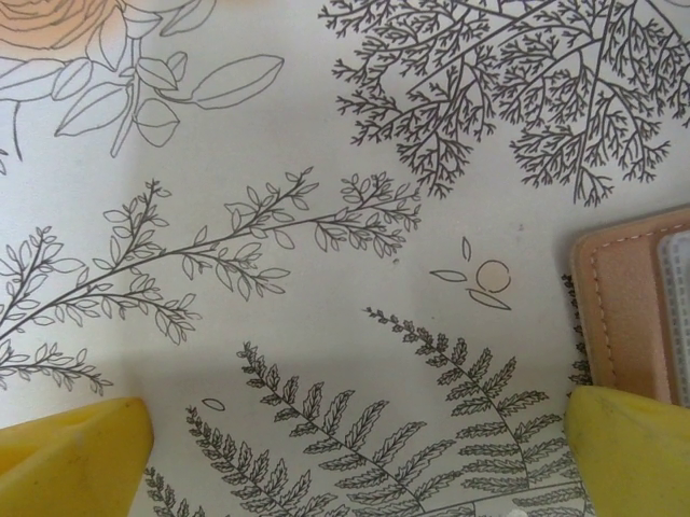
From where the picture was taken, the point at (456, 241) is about 0.090m away.
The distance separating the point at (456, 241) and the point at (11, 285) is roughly 0.098m.
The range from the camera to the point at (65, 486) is 0.069m.
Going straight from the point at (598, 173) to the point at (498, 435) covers 0.062m.
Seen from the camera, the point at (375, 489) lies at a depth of 0.096m.
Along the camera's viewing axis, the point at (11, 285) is 0.092m out.
